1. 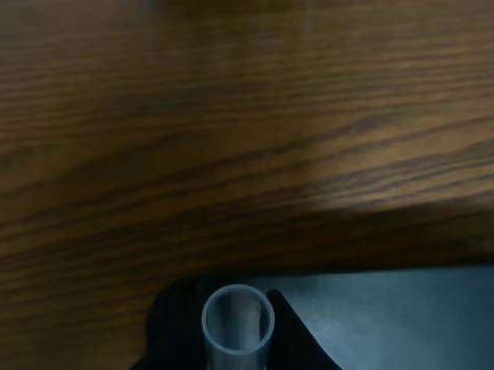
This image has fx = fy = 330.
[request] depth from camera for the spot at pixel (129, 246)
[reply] 17 cm
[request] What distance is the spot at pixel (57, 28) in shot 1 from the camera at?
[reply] 18 cm
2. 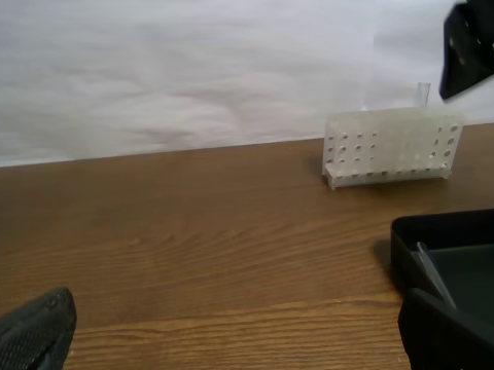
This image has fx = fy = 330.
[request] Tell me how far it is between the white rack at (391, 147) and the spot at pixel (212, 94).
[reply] 31 cm
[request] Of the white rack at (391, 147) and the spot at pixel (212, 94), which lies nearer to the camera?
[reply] the white rack at (391, 147)
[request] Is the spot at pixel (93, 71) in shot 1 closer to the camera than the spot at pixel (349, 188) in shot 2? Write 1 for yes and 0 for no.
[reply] 1
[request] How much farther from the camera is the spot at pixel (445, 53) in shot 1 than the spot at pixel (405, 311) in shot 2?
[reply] 8 cm
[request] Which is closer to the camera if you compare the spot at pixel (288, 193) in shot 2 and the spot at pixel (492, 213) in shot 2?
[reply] the spot at pixel (492, 213) in shot 2
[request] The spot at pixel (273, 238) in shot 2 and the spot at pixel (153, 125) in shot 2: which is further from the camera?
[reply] the spot at pixel (153, 125) in shot 2
